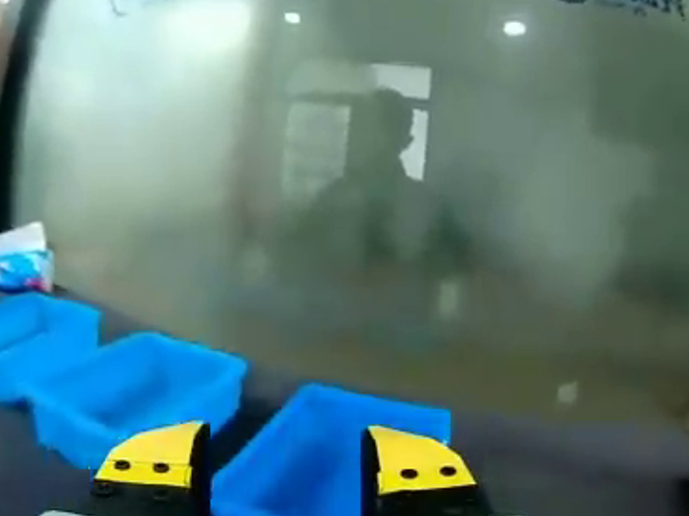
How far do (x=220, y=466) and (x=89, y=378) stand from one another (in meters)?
0.13

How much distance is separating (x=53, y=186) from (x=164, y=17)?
1.219 feet

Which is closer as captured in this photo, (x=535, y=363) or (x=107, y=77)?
(x=535, y=363)

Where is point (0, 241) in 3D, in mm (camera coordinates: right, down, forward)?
(-576, -22, 487)

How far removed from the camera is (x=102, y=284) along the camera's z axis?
1.846 ft

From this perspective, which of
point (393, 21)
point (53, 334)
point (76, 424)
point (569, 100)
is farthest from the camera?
point (393, 21)

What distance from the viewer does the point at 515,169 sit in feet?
1.27

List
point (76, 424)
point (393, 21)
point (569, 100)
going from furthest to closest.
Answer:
point (393, 21)
point (569, 100)
point (76, 424)

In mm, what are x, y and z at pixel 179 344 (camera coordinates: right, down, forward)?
(-154, 84, 348)

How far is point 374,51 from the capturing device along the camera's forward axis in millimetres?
409

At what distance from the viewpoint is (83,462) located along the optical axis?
0.673 ft

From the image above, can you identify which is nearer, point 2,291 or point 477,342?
point 477,342

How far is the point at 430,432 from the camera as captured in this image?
27.6 cm

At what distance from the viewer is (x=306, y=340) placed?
1.558 feet

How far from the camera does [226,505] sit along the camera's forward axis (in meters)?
0.17

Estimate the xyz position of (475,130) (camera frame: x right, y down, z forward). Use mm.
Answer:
(143, -133, 394)

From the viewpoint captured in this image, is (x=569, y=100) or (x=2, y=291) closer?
(x=569, y=100)

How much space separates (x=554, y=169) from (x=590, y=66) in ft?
0.43

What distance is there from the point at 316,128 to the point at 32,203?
60.7 centimetres

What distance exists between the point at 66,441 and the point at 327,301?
0.32m

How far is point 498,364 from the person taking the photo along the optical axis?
418 millimetres

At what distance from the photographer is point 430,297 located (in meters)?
0.43

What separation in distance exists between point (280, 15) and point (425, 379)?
0.48 m
